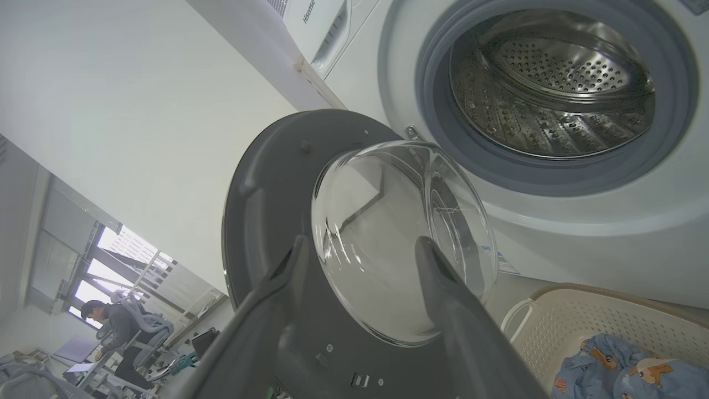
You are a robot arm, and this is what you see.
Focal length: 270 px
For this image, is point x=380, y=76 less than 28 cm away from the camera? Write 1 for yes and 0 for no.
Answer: 0
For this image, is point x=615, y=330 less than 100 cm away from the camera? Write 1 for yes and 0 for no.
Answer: 1
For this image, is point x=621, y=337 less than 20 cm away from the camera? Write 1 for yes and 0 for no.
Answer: 0
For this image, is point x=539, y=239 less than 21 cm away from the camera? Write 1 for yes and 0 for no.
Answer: 0
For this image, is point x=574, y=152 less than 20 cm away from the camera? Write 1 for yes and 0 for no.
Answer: 0
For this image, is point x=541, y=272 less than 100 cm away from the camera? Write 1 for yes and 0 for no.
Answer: 1
